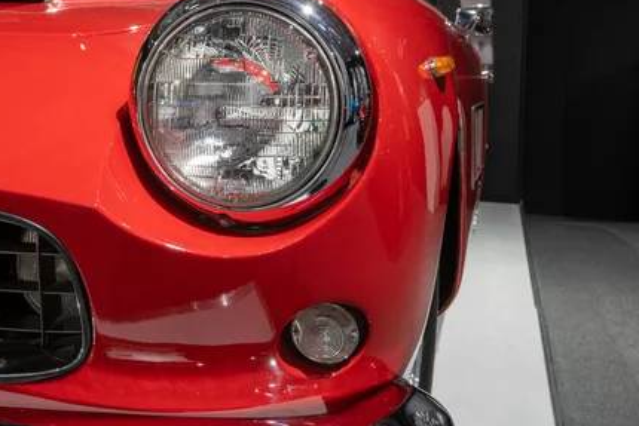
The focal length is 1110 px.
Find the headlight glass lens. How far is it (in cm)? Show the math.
Pixel: (239, 107)
Edge pixels: (210, 11), (269, 205)
Size in pixels = √((269 − 210)² + (205 − 11)²) = 203 px
Physical size ≈ 17.4 cm
Distance from the camera = focal length × physical size ÷ size in pixels = 1110 × 17.4 ÷ 203 = 95.1 cm
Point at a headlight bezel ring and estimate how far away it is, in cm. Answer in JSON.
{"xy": [338, 67], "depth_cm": 93.2}
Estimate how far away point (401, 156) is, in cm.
93.2
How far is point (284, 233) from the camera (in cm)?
92.2
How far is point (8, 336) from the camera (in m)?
1.012
